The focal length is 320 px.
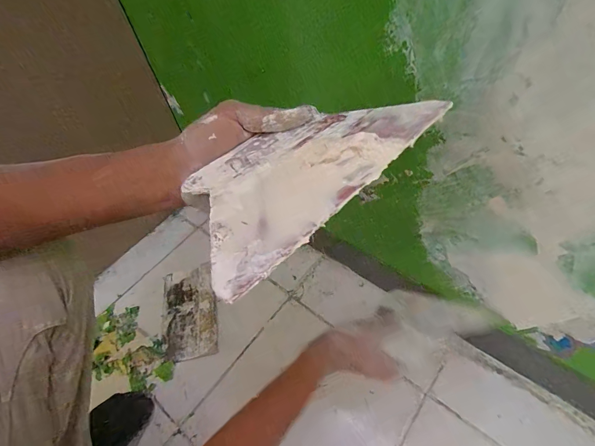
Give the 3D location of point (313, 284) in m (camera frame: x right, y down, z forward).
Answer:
(0.033, 0.128, 0.672)

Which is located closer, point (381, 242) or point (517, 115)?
point (517, 115)

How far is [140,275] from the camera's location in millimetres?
724

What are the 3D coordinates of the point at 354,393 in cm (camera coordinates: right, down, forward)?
(9.7, 29.2, 55.1)

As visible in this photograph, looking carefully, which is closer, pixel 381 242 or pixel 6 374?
pixel 6 374

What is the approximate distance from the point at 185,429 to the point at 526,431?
546 millimetres

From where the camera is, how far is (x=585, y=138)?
253 millimetres

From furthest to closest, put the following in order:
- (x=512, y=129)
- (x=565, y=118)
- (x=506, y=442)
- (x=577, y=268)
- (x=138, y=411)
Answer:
(x=138, y=411) > (x=506, y=442) > (x=577, y=268) > (x=512, y=129) > (x=565, y=118)

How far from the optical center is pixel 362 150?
226 mm

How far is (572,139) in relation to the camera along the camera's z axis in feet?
0.850

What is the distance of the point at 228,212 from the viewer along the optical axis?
0.213 m

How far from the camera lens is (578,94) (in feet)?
0.776

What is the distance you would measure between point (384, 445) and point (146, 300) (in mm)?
529

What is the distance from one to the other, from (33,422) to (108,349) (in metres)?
0.300

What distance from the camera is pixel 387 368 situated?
1.242ft

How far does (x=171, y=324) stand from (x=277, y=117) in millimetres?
537

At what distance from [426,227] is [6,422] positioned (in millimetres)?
515

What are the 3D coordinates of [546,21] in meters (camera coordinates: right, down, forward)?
(0.172, -0.139, 0.222)

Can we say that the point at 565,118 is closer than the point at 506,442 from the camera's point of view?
Yes

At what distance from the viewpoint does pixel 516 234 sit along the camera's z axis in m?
0.356

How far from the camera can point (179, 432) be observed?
0.542 meters

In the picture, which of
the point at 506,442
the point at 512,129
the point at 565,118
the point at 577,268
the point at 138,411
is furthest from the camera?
the point at 138,411

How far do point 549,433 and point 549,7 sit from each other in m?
0.583
